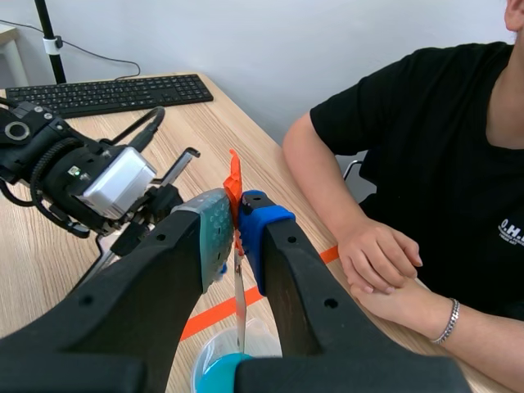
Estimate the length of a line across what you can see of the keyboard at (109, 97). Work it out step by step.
Actual size ≈ 36.2 cm
Edges: (38, 103), (208, 89)
Size in pixels = √((208 − 38)² + (103 − 89)²) = 171 px
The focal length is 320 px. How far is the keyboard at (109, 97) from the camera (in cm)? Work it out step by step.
Distance = focal length × actual size ÷ size in pixels = 320 × 36.2 ÷ 171 = 67.7 cm
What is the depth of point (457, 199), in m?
0.514
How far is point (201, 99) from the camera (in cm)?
77.7
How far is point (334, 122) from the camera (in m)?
0.600
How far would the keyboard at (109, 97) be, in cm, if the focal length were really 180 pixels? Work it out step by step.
Distance = focal length × actual size ÷ size in pixels = 180 × 36.2 ÷ 171 = 38.1 cm
